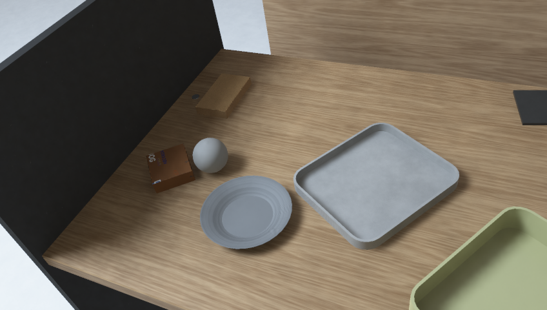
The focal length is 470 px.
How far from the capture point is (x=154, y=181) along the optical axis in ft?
2.94

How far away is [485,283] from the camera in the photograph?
0.69 m

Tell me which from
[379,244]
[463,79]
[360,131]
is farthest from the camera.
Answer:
[463,79]

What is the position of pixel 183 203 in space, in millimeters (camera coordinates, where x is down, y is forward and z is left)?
(91, 884, 169)

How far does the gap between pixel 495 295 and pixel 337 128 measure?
437 mm

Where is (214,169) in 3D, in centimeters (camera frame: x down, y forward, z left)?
(2.8, 90.0, 11.3)

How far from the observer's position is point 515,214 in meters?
0.72

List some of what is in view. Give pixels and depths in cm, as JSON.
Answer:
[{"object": "box", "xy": [169, 168], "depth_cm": 91.7}, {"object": "ball", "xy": [210, 155], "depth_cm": 88.5}, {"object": "plate", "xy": [246, 212], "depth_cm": 84.3}, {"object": "tray", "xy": [375, 184], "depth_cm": 85.0}]

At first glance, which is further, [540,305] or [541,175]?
[541,175]

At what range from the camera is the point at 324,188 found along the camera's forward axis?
33.86 inches

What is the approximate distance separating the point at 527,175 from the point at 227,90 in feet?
2.10

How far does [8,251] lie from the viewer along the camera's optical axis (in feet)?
5.98

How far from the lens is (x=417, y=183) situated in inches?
33.00

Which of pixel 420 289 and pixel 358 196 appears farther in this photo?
pixel 358 196

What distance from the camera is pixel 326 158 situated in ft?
2.97

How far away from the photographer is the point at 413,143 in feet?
2.93

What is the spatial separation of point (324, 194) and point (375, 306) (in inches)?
8.99

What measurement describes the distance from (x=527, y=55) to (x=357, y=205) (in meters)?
0.78
